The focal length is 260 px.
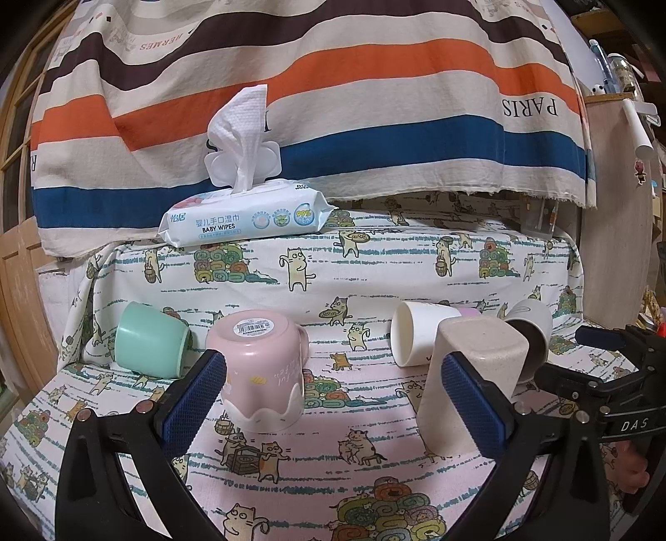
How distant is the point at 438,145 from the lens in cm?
30.3

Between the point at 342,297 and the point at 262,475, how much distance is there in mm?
220

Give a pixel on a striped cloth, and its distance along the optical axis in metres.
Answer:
[333,104], 0.302 metres

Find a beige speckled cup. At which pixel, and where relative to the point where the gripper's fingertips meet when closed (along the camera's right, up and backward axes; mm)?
(485, 350), offset (99, -12, -8)

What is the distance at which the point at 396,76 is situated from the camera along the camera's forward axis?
10.90 inches

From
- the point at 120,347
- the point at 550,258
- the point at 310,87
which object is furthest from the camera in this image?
the point at 550,258

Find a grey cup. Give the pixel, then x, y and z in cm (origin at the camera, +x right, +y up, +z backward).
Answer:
(532, 337), at (28.2, -8.4, -27.0)

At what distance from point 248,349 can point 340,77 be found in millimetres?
361

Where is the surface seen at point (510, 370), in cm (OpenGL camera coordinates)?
(12.1, -6.2, -13.4)

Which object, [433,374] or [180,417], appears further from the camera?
[433,374]

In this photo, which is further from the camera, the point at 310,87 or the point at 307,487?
the point at 310,87

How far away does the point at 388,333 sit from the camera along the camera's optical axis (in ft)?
1.154

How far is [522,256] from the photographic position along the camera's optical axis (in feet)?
1.127

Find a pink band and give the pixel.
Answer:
[472,312]

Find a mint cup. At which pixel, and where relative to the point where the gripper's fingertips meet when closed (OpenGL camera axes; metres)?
(150,339), offset (-0.214, -0.038, -0.110)

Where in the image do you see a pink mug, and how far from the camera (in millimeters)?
[258, 366], 174 millimeters

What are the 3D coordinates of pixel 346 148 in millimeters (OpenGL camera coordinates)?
(20, 185, -331)

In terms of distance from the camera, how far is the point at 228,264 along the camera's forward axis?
293mm

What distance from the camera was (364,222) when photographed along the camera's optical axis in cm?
39.2

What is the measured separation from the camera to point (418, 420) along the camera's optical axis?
196mm

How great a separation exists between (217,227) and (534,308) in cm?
39.3

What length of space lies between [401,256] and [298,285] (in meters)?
0.134

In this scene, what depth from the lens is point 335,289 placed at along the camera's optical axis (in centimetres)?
30.7
